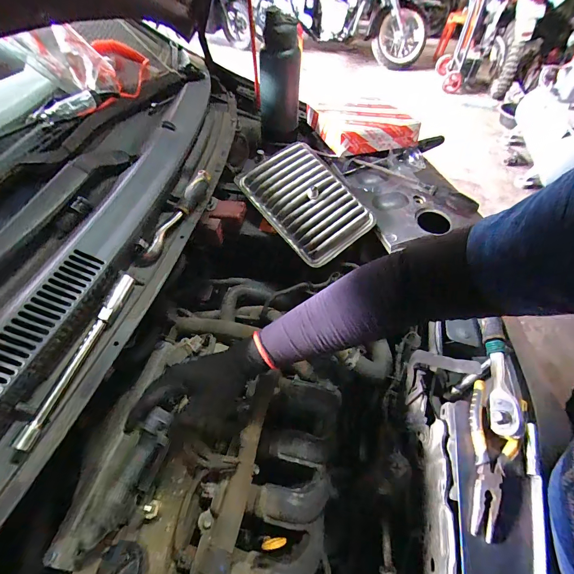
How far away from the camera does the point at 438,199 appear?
2.117 ft

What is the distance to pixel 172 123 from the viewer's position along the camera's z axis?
577 millimetres

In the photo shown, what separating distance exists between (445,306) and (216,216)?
414mm

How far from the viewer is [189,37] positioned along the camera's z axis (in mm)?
737

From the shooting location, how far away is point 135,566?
1.234 feet

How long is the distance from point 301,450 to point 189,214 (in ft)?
1.336

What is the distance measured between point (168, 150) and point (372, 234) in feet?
1.296

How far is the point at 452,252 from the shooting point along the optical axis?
349 millimetres

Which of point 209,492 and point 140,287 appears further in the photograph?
point 209,492

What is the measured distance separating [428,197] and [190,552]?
0.706 m

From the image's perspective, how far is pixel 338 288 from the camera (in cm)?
40.9

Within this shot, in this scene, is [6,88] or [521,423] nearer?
[521,423]

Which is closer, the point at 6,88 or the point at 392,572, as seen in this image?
the point at 392,572

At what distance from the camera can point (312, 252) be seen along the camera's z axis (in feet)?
1.909

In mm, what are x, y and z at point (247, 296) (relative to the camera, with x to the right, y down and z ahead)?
(-79, 19, 658)

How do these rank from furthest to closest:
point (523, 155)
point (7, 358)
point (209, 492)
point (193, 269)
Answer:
point (523, 155) > point (193, 269) > point (209, 492) > point (7, 358)

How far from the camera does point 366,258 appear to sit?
0.638m

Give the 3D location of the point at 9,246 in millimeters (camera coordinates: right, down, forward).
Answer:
(-344, -50, 403)

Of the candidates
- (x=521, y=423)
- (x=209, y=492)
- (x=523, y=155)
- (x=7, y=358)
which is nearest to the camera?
(x=7, y=358)

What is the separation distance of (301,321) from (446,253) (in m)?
0.186

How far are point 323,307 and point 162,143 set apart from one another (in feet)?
1.318

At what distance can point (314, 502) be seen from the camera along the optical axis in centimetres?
47.7

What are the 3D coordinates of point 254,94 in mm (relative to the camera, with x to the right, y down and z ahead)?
(-84, -492, 832)
